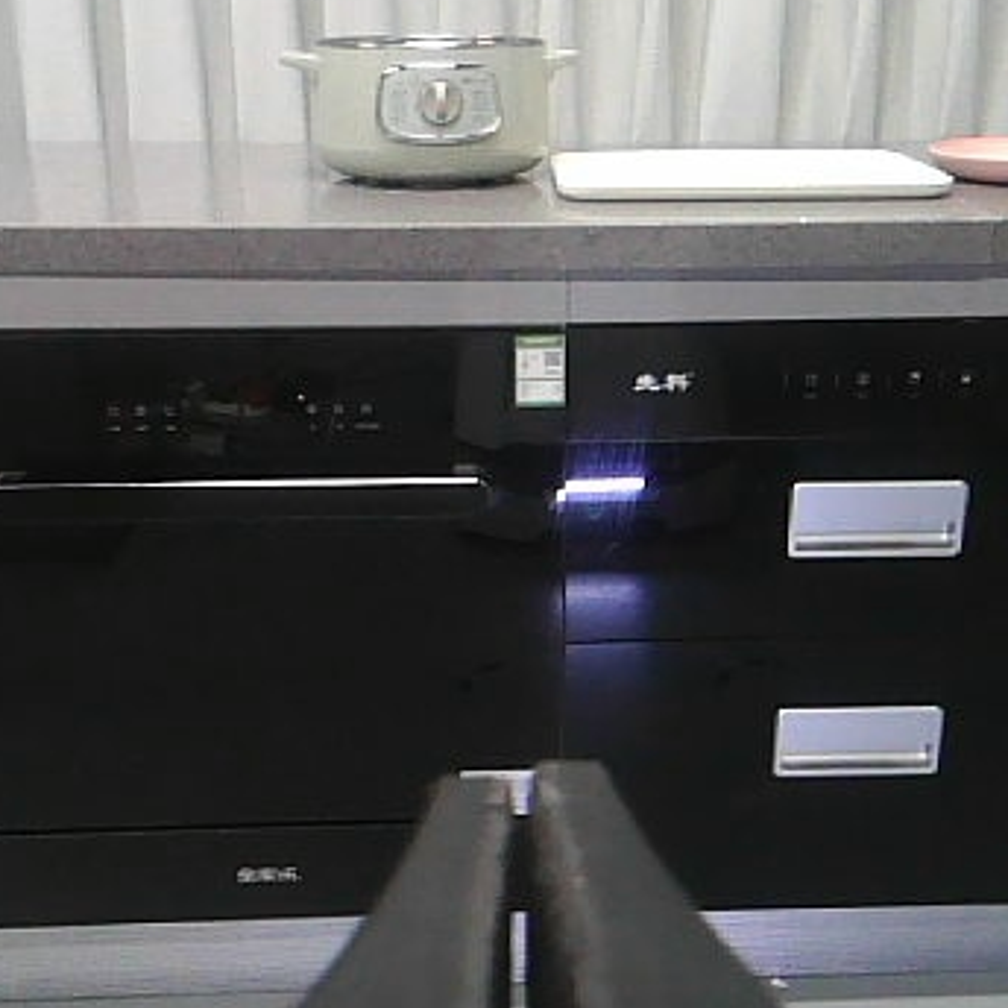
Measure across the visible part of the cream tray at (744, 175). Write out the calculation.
True size ≈ 38.2 cm
Edges: (552, 175), (950, 175)
Size in the image = 950 - 552 = 398 px
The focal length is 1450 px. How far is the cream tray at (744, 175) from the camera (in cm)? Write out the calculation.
Distance = focal length * true size / size in the image = 1450 * 38.2 / 398 = 139.2 cm
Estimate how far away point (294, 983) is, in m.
1.528
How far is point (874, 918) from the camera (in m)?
1.531
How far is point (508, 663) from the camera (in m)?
1.400
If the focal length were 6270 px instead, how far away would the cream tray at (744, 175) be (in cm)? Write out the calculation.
Distance = focal length * true size / size in the image = 6270 * 38.2 / 398 = 601.8 cm
